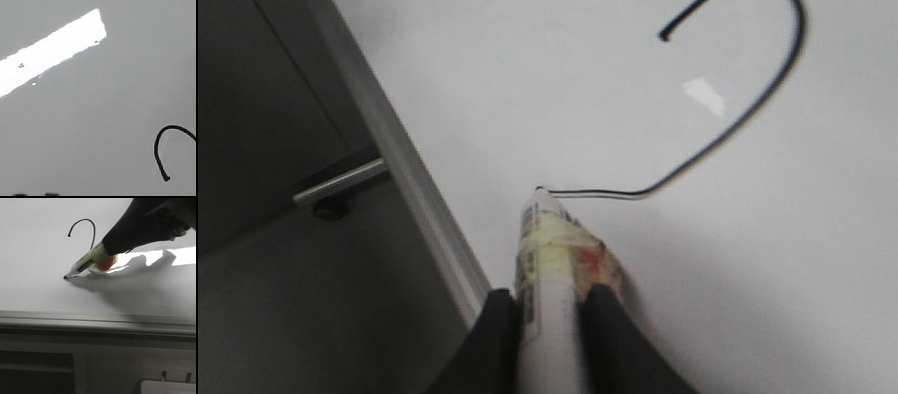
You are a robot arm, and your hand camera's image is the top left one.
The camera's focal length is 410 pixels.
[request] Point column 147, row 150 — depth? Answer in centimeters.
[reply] 29.6 cm
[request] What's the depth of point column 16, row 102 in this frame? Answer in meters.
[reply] 0.286 m
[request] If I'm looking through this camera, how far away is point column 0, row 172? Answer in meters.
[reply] 0.263 m
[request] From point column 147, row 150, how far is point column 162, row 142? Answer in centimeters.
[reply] 1.3 cm
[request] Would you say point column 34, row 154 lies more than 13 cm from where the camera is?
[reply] Yes
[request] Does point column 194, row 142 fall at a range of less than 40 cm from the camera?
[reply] Yes
